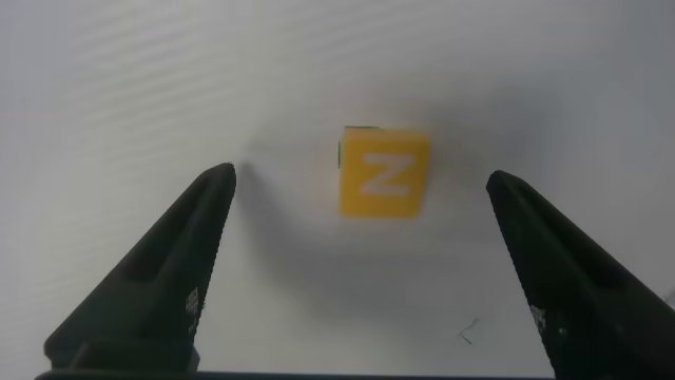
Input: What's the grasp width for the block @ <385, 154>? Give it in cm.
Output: 2.9
